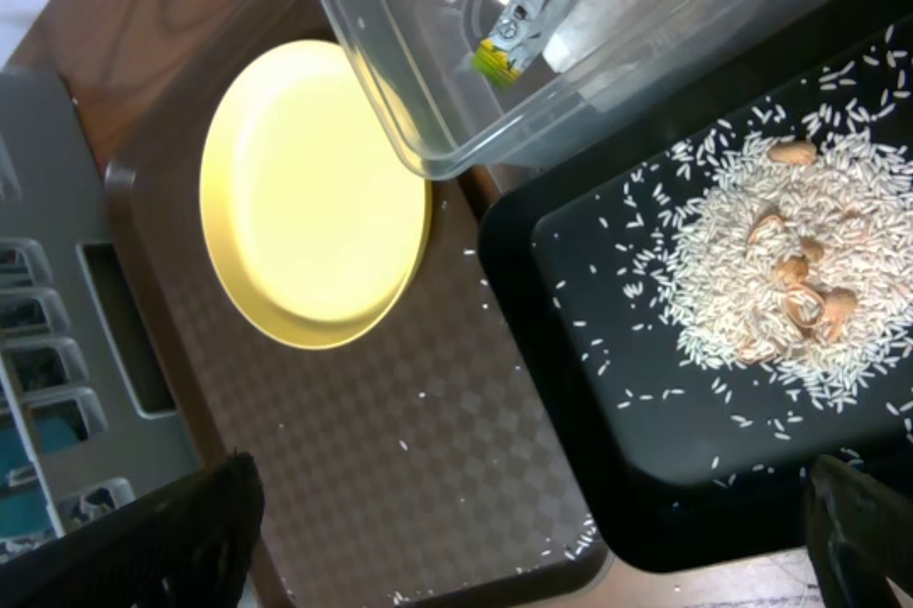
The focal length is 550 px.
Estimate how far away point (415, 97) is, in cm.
23.4
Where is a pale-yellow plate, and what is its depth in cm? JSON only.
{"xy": [313, 200], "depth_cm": 35.1}
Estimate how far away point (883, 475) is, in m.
0.230
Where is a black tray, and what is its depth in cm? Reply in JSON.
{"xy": [682, 524], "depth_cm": 26.9}
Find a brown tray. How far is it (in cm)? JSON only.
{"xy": [425, 522], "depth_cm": 34.4}
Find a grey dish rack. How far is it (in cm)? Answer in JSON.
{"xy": [87, 436], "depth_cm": 37.8}
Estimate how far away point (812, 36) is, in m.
0.220
